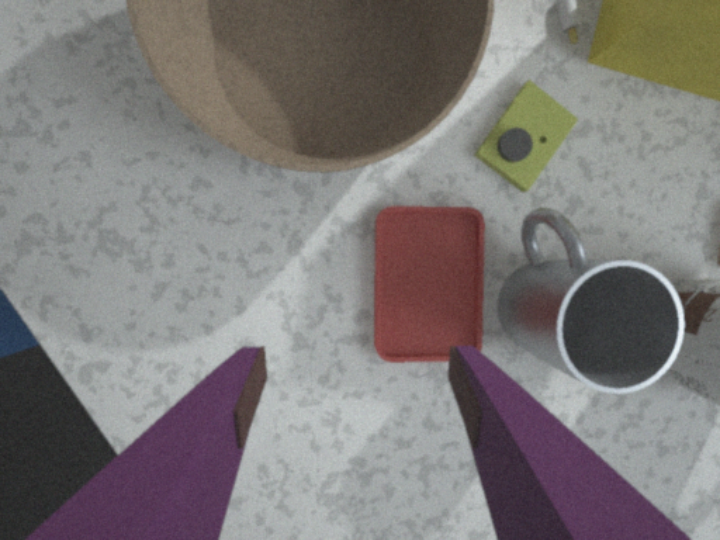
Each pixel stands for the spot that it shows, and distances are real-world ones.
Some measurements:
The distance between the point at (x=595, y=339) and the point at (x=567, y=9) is 24 centimetres.
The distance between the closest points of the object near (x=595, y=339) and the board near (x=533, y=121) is 3 centimetres.
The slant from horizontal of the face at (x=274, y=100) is 0°.
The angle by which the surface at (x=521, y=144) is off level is 0°.
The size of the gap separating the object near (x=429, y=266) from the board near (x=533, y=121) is 3 centimetres.
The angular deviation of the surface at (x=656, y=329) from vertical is 0°.
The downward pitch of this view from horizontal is 84°.
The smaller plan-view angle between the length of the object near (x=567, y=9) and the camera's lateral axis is 76°.
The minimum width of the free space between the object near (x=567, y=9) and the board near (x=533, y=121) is 4 centimetres.
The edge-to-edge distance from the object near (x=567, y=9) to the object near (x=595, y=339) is 14 centimetres.
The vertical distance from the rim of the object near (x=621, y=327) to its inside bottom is 8 centimetres.
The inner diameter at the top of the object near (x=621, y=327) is 7 centimetres.
